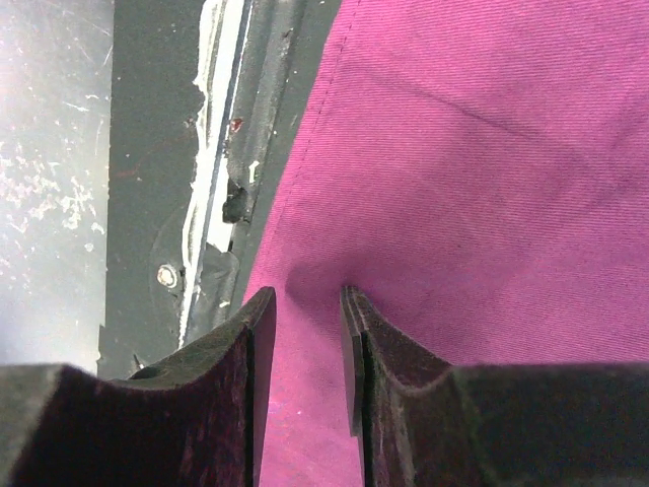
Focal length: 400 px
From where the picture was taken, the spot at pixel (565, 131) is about 10.3 centimetres away.
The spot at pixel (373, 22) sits 11.6 centimetres from the camera.
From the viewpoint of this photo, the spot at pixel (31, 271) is 26.5 centimetres away.
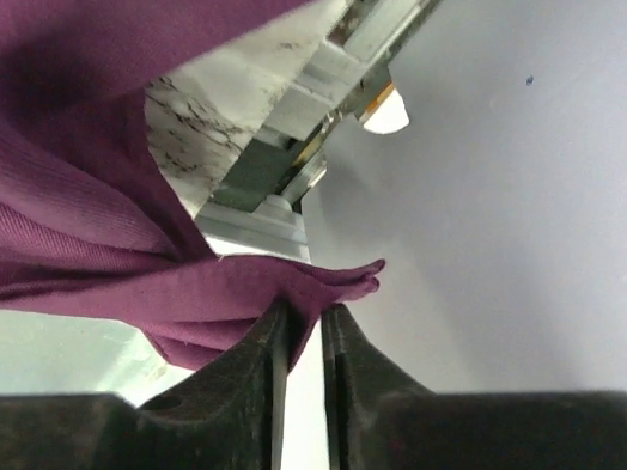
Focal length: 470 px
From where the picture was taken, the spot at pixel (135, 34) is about 11.4 centimetres away.
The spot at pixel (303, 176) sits 21.8 centimetres from the camera.
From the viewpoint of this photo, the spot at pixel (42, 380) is 31.9 centimetres away.
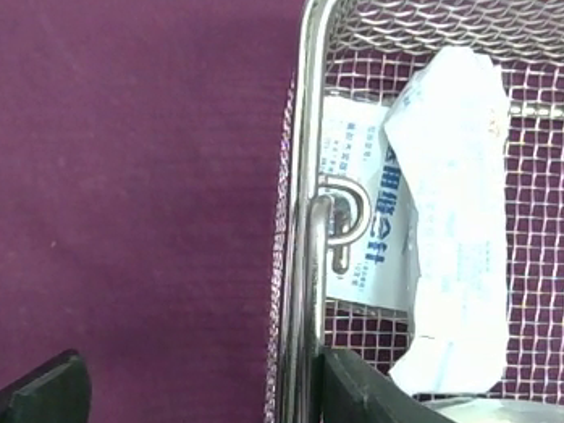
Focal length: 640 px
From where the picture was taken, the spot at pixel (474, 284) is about 20.3 centimetres away.
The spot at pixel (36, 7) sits 20.8 centimetres from the camera.
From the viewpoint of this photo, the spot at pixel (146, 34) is 21.2 centimetres away.
